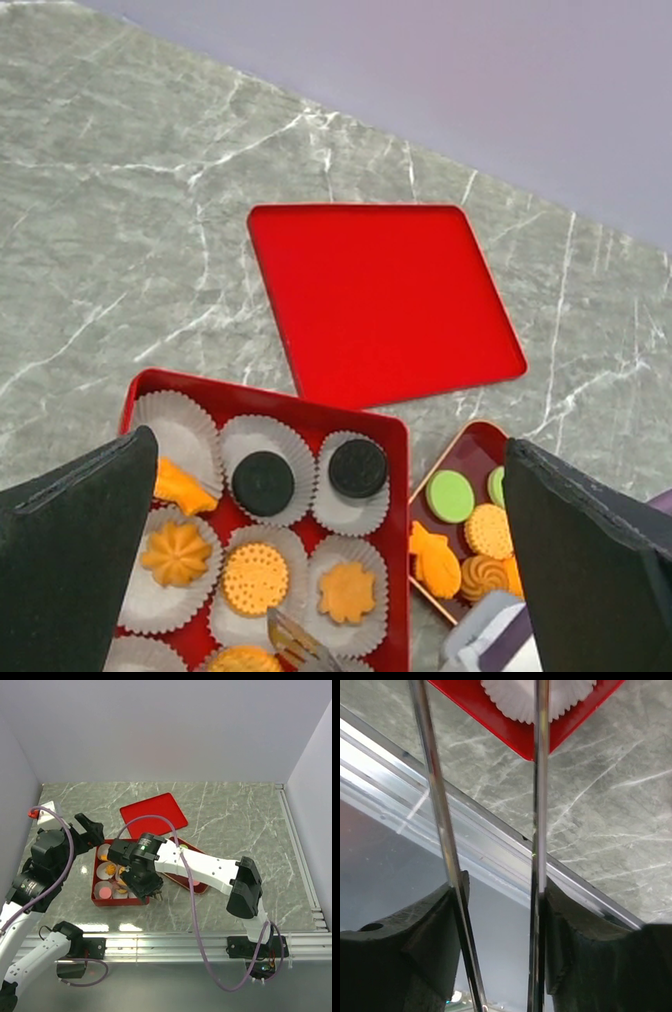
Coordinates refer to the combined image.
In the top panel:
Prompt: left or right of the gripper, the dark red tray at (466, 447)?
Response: Right, that's it.

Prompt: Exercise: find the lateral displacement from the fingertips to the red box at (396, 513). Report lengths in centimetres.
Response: Maybe 3.7 centimetres to the right.

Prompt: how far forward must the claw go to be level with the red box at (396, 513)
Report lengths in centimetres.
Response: That'd be 12.7 centimetres.

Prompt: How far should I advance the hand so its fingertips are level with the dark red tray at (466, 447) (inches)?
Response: 8.5 inches from the fingertips.

